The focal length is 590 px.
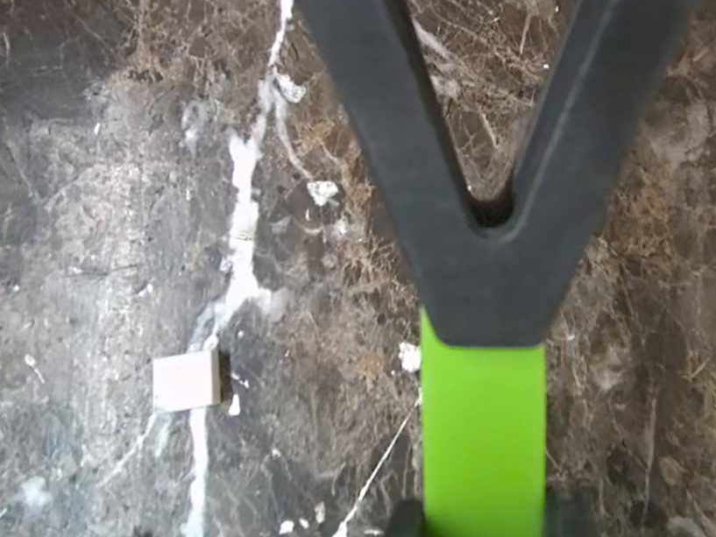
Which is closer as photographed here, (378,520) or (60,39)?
(378,520)

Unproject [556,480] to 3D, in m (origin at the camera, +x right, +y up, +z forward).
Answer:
(0.067, -0.066, 0.197)

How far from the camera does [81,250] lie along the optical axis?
0.733 ft

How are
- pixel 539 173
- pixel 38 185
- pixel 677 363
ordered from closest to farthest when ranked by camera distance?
1. pixel 539 173
2. pixel 677 363
3. pixel 38 185

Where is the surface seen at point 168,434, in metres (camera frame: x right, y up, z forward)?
(-0.056, -0.048, 0.212)

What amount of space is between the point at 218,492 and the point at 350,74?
0.168 meters

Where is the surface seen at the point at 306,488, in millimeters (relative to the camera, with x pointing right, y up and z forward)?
(-14, -64, 205)

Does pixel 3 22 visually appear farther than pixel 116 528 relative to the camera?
Yes

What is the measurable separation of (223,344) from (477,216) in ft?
0.497

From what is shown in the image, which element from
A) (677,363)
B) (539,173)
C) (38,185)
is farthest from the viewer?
(38,185)

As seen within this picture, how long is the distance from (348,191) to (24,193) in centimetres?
10.8

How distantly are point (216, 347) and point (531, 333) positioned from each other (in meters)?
0.154

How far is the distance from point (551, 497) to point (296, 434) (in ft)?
0.416

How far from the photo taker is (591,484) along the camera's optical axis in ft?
0.643

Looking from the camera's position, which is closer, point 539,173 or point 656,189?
point 539,173

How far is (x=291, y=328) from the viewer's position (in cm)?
21.3

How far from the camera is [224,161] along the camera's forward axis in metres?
0.224

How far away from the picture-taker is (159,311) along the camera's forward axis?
0.218 m

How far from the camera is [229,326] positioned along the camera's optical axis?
215mm

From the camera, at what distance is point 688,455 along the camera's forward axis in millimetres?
194

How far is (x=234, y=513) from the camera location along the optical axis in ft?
0.678

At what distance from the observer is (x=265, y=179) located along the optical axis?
0.726 feet
